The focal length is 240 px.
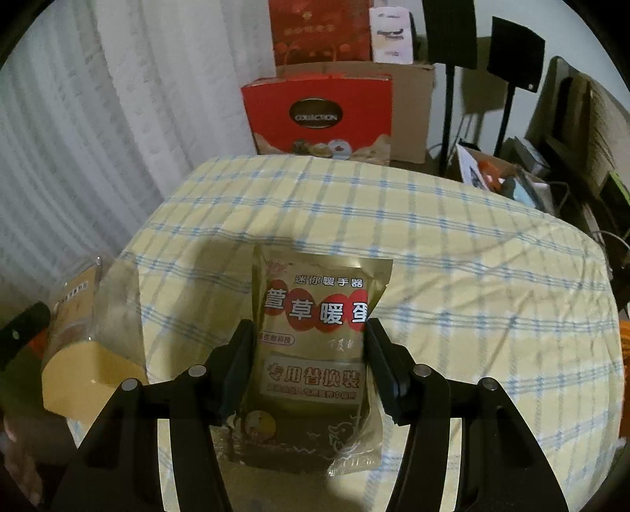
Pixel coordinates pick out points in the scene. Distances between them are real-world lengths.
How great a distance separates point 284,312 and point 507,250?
19.1cm

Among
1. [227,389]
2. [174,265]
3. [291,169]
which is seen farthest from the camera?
[291,169]

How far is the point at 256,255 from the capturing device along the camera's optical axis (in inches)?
5.55

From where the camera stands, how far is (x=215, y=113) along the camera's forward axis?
0.321 metres

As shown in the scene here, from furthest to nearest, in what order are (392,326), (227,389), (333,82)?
(333,82) > (392,326) > (227,389)

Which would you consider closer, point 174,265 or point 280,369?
point 280,369

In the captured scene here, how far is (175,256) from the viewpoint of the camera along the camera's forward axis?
19.9 centimetres

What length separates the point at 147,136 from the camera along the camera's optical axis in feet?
0.749

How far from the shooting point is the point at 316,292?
126mm

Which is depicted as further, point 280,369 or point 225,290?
point 225,290

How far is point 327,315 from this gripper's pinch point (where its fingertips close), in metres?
0.017

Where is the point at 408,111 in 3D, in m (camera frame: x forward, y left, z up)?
(0.438, -0.223, 0.337)

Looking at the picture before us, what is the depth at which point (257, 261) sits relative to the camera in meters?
0.138

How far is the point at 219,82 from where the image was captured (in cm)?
29.7

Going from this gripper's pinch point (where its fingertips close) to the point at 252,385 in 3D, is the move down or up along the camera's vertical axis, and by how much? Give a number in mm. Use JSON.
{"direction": "down", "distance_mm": 19}

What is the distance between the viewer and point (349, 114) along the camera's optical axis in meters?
0.418

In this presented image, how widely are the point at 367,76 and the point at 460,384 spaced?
51.0cm

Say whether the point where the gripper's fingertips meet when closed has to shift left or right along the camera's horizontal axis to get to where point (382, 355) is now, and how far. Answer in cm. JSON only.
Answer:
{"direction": "right", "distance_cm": 2.8}

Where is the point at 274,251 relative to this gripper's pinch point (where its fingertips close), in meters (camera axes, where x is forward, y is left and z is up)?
(0.012, 0.022, 0.042)

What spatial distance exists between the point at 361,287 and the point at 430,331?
56 millimetres

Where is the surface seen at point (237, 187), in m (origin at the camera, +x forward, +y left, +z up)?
(0.250, 0.079, 0.081)

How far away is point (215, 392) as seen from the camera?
6.7cm

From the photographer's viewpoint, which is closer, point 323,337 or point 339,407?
point 339,407

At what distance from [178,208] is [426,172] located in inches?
21.74

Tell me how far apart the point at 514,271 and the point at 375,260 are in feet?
0.423

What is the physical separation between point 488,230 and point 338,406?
0.628ft

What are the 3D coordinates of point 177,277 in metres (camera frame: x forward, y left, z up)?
(0.183, 0.111, -0.013)
